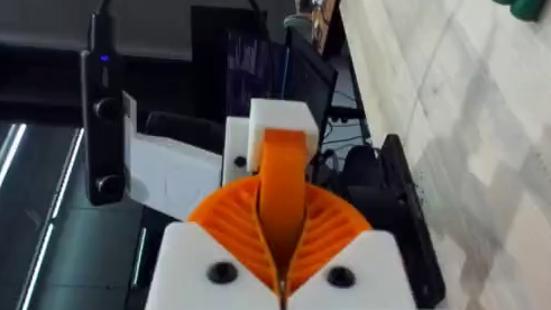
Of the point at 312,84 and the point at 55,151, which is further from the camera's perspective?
the point at 55,151

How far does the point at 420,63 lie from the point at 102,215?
318.7cm

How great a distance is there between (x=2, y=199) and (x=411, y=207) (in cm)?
322.0

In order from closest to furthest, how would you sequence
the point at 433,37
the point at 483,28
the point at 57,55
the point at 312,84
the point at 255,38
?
the point at 483,28 < the point at 433,37 < the point at 312,84 < the point at 255,38 < the point at 57,55

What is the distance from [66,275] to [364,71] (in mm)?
2929

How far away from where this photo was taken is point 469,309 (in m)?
0.32

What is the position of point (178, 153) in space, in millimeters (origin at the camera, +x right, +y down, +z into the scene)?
(-71, -1, 300)

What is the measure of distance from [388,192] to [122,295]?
9.580 feet

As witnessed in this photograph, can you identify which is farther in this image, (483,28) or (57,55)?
(57,55)

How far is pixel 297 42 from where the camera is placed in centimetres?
105.8

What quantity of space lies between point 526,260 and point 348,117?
0.90 m

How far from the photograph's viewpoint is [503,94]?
0.969 ft

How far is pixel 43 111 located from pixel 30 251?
1031 mm

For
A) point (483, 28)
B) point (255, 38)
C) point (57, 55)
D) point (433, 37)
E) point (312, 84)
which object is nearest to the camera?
point (483, 28)

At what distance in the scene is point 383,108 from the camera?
534 mm

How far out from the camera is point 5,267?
8.691 feet

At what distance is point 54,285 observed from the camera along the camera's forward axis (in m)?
2.82

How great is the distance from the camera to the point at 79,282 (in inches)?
113.17

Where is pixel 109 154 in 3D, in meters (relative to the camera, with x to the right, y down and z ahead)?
(-0.130, 0.000, 0.320)

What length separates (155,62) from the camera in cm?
337.1

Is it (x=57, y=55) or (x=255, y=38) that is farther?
(x=57, y=55)

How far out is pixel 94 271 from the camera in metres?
2.95

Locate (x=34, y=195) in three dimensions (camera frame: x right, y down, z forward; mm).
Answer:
(-1745, 297, 2952)
